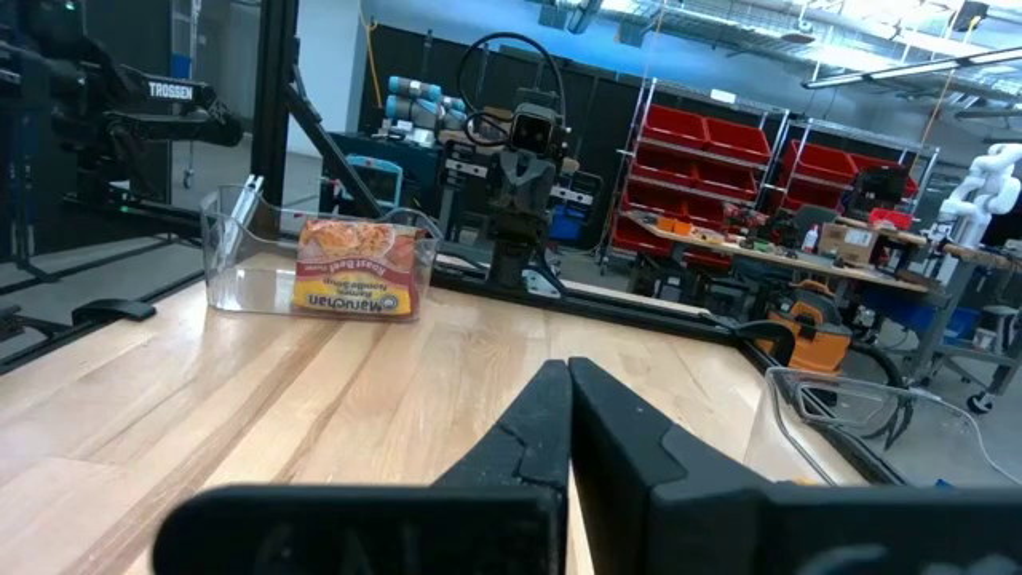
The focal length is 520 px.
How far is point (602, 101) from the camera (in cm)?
425.7
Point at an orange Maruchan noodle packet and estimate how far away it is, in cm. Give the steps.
Position in the image: (356, 254)
Edge pixels: (297, 264), (415, 272)
Size in the image = √((415 - 297)² + (272 - 264)²) = 118 px
Physical size ≈ 12.2 cm
Depth = focal length · physical size / size in the image = 520 · 12.2 / 118 = 53.8 cm
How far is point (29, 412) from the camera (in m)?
0.336
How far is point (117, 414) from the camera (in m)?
0.352
